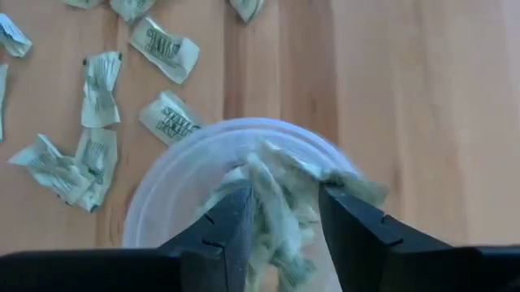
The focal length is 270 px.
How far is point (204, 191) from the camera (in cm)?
12.0
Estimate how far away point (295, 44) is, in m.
0.209
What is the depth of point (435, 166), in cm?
19.4
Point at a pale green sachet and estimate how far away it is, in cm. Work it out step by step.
Pixel: (168, 49)
Opposite edges: (136, 26), (192, 68)
Size in the image = √((192 − 136)² + (68 − 26)²) = 70 px
Actual size ≈ 5.8 cm
Distance from the camera = focal length × actual size ÷ size in the image = 270 × 5.8 ÷ 70 = 22.4 cm
